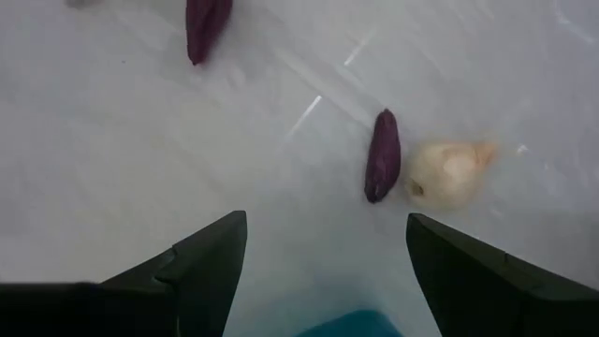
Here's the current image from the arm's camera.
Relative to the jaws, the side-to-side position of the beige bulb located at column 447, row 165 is 67mm right.
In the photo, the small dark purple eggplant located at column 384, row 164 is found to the right of the gripper.
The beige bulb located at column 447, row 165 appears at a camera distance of 160mm.
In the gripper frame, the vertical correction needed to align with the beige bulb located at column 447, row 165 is 2mm up.
